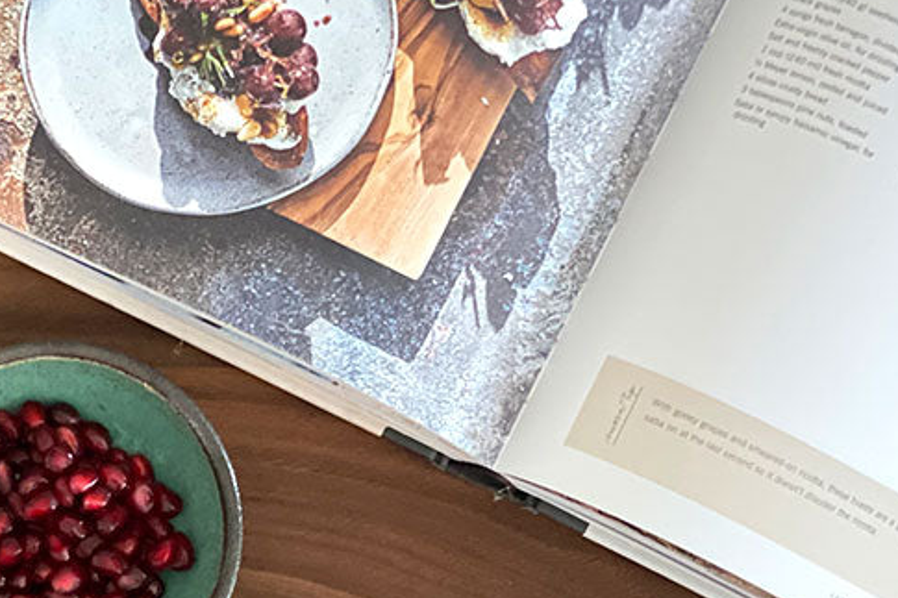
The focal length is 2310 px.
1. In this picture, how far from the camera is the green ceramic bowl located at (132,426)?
71.8 cm
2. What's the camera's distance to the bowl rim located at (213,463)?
70.3 cm
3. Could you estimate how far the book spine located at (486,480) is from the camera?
71.9 cm
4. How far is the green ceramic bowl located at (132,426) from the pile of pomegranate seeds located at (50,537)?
4.3 cm
